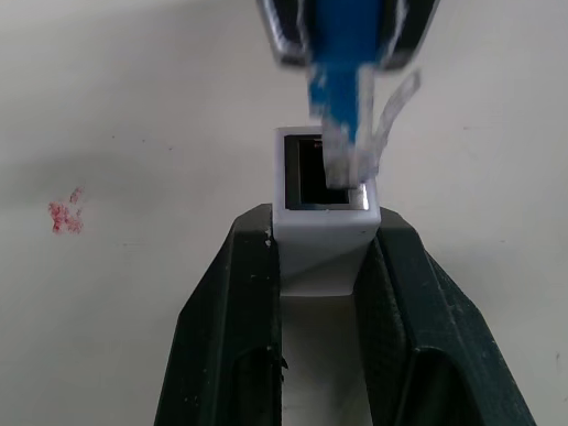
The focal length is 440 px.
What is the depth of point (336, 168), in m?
0.071
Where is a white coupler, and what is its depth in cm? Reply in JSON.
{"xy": [320, 249], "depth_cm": 7.9}
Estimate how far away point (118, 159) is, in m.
0.121
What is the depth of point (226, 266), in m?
0.070
